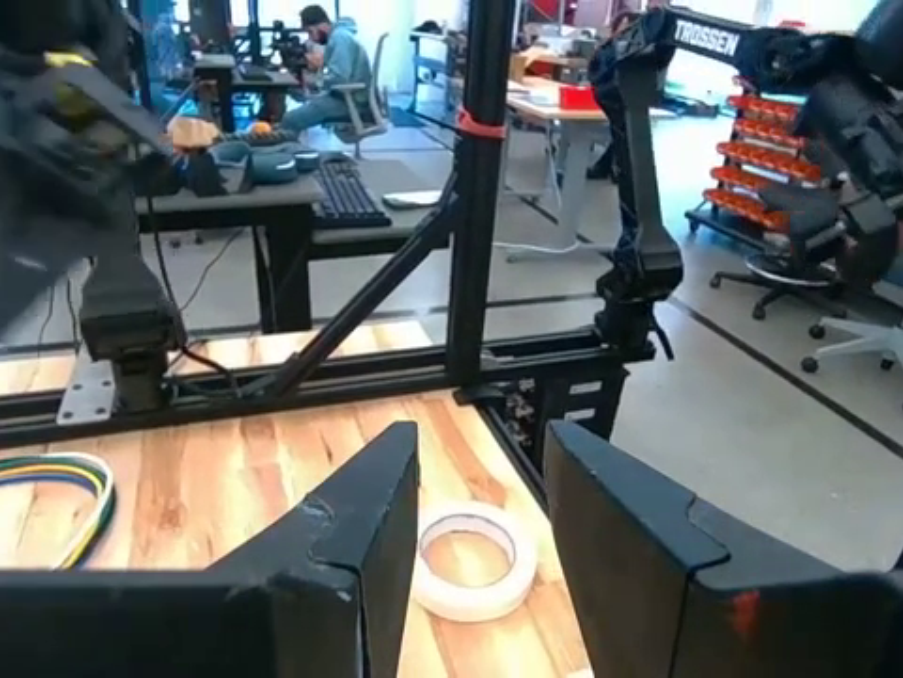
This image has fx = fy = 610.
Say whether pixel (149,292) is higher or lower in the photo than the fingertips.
higher
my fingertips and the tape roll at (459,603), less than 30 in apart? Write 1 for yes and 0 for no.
1
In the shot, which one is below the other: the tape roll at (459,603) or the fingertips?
the tape roll at (459,603)
